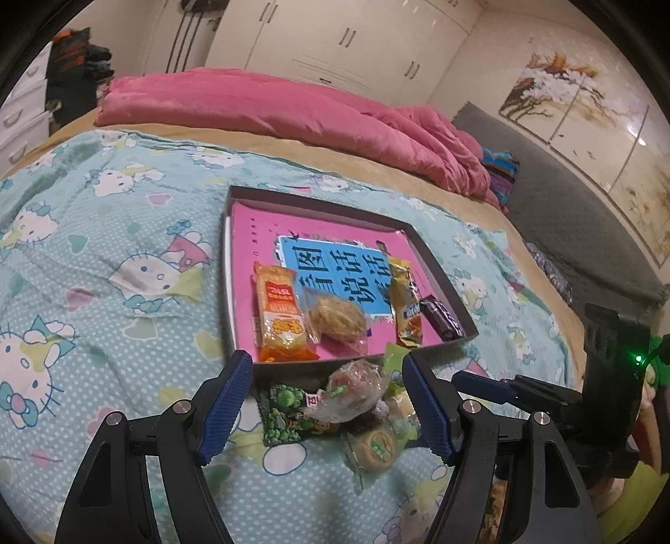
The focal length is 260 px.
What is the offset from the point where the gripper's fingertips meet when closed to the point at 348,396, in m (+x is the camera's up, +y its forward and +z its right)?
(-0.036, 0.024, 0.012)

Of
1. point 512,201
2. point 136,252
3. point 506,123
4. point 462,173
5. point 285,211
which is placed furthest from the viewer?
point 506,123

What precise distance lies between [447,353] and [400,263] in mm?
133

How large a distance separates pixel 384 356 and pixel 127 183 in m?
0.37

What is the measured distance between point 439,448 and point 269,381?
145 mm

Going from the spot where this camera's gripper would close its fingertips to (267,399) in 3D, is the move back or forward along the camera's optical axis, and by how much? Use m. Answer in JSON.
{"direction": "forward", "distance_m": 0.042}

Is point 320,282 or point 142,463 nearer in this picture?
point 142,463

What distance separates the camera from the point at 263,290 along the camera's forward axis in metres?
0.21

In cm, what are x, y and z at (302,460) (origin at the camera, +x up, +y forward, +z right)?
(-12.9, 16.0, -2.1)

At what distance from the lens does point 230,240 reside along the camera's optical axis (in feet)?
0.84

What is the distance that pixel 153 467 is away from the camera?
0.11m

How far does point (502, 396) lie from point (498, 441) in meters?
0.15

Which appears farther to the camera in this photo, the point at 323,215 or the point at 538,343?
the point at 538,343

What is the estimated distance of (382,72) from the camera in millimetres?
1968

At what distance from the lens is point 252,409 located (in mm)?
169

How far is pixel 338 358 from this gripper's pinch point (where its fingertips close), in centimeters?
6.5

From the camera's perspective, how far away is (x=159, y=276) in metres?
0.21

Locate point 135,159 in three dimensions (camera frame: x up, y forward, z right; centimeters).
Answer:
(20.2, 28.6, -30.8)

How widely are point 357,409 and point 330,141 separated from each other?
65.0 cm

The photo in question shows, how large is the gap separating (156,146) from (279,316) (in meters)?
0.40

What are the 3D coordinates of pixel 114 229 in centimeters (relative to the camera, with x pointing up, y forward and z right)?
(6.1, 20.2, -23.2)

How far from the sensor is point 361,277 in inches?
12.52

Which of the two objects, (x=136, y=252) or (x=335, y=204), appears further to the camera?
(x=335, y=204)

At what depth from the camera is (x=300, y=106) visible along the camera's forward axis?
0.55 metres

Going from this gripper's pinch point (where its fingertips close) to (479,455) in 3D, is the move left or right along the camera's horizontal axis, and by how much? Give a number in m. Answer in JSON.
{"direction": "right", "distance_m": 0.041}

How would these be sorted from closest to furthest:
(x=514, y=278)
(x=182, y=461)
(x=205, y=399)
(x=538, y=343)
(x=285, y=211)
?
(x=182, y=461)
(x=205, y=399)
(x=285, y=211)
(x=538, y=343)
(x=514, y=278)

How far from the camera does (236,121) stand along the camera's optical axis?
0.46m
